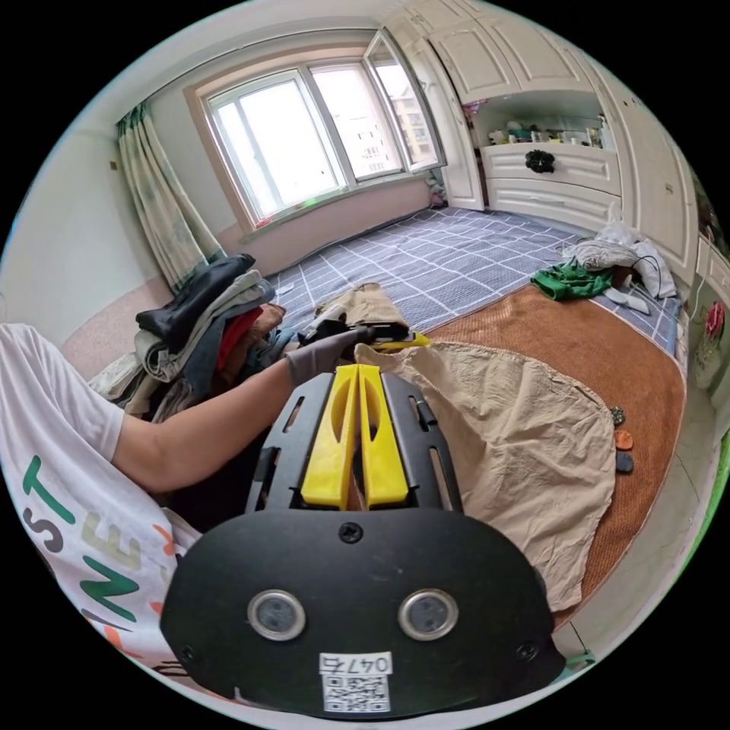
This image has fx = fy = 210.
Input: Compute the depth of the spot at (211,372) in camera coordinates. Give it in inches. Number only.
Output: 16.6
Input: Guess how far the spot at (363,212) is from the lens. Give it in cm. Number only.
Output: 169.2
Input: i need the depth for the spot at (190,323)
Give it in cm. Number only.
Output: 37.9
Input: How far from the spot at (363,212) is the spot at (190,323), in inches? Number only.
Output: 76.4
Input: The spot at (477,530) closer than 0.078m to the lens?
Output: yep
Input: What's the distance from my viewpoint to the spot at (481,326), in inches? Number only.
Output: 22.2
